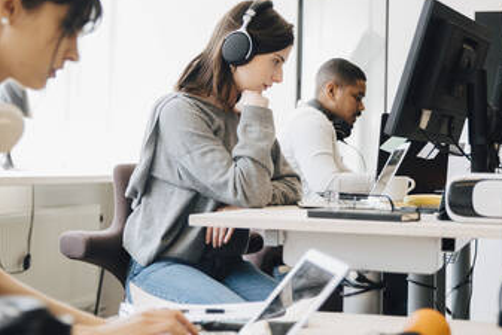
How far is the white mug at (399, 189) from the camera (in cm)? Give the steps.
Opposite edges: (410, 177), (392, 200)
Physical size ≈ 8.9 cm
Apparent size = √((410 - 392)² + (200 - 177)²) = 29 px
Focal length ≈ 810 px
Depth = focal length × physical size / apparent size = 810 × 8.9 / 29 = 248.6 cm
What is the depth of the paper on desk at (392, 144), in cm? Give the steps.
Opposite edges: (381, 149), (405, 138)
Physical size ≈ 8.1 cm
Apparent size = √((405 - 381)² + (149 - 138)²) = 26 px
Depth = focal length × physical size / apparent size = 810 × 8.1 / 26 = 252.3 cm
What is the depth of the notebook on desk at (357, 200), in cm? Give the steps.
Opposite edges: (301, 203), (408, 150)
Physical size ≈ 32.0 cm
Apparent size = √((408 - 301)² + (203 - 150)²) = 119 px
Depth = focal length × physical size / apparent size = 810 × 32.0 / 119 = 217.8 cm
